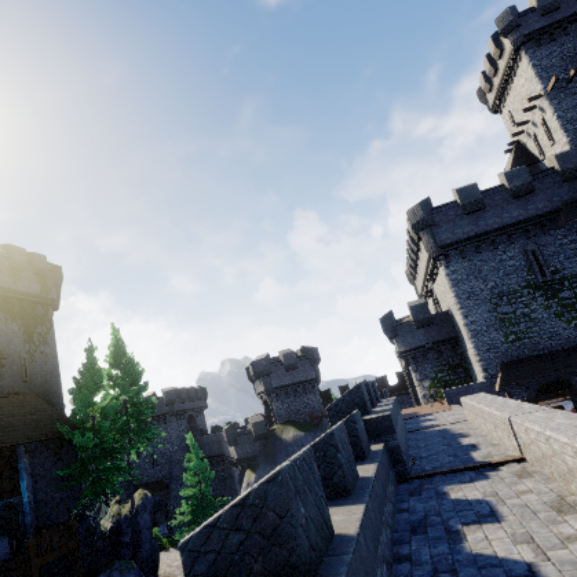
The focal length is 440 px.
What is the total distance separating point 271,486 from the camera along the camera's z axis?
3.99 metres

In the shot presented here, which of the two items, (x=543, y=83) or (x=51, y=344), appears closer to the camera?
(x=51, y=344)

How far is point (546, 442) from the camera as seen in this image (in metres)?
8.80

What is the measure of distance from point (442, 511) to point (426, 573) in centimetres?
270

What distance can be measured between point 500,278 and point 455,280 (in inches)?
106

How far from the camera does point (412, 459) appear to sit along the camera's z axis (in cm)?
1422

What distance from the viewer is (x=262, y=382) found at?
1786 inches

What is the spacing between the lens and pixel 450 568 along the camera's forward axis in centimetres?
612

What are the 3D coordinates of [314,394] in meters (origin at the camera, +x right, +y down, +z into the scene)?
(2.39, 11.05, 45.71)

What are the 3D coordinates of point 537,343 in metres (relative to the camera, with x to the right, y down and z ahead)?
(15.45, 3.59, 29.95)

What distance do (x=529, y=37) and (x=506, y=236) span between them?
19.0 metres

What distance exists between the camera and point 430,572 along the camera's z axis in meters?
6.07

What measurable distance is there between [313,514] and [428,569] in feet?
9.33

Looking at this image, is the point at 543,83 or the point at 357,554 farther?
the point at 543,83

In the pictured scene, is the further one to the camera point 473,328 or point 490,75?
point 490,75

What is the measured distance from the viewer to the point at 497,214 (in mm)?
31601

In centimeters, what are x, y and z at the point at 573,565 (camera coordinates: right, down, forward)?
(330, 328, 556)

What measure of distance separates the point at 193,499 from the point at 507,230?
33.5 metres

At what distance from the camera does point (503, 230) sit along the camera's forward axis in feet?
103

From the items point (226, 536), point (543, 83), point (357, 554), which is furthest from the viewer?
point (543, 83)

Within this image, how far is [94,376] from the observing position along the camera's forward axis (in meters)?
27.5

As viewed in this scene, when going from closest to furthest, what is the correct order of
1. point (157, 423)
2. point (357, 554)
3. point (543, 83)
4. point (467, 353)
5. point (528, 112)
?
point (357, 554)
point (467, 353)
point (543, 83)
point (528, 112)
point (157, 423)

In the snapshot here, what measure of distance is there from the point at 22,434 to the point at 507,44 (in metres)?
48.0
